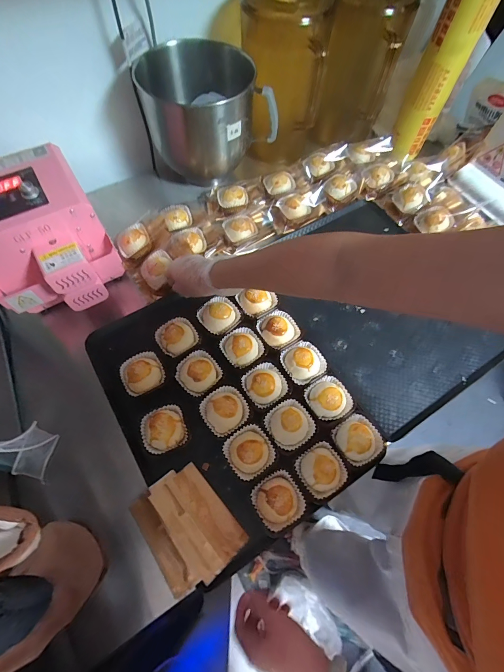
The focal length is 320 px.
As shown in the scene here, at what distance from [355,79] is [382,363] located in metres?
0.705

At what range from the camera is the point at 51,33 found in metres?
0.601

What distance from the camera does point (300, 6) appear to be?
57.9cm

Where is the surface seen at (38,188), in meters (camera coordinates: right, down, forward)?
(-0.328, -0.226, 0.488)

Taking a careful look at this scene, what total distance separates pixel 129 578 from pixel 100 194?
2.771 feet

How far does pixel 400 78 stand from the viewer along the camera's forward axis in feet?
2.629

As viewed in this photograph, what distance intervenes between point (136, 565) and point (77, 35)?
3.581 feet

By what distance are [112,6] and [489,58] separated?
0.913 meters

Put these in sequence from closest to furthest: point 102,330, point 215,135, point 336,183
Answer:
point 102,330 → point 215,135 → point 336,183

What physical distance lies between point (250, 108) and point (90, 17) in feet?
1.062

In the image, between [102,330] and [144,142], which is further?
[144,142]

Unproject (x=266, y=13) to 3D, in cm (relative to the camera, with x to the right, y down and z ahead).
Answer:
(2.6, -60.3, 59.5)

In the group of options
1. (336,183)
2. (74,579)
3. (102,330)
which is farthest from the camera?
(336,183)

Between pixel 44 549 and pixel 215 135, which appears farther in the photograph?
pixel 215 135

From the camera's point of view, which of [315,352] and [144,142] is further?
[144,142]

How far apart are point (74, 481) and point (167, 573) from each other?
0.437m

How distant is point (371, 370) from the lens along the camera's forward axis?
1.908ft

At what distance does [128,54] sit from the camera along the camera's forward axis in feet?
2.054

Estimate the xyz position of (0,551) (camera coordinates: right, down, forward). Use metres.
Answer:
(-0.160, 0.138, 0.203)

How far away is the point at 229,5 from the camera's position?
633mm

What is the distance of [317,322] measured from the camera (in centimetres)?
61.9

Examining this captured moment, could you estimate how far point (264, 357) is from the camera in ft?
1.824

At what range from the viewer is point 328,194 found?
741mm
